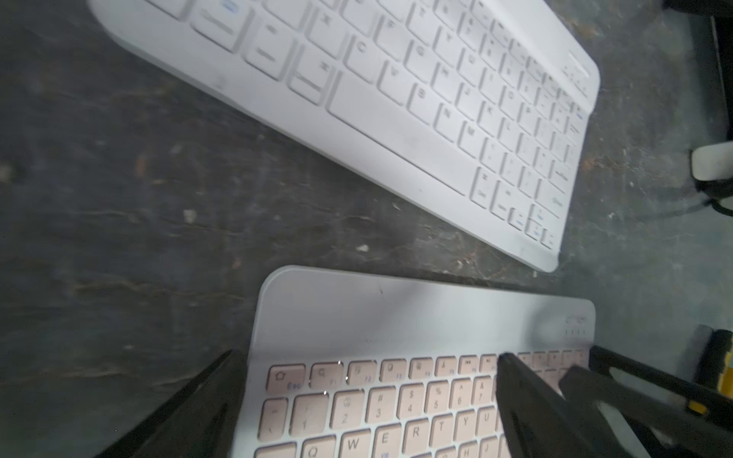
In the gripper's forward direction, the gap from the tips to the white keypad at 396,99 measures 7 cm.
For alignment with the white keypad at 396,99, the direction of travel is right.
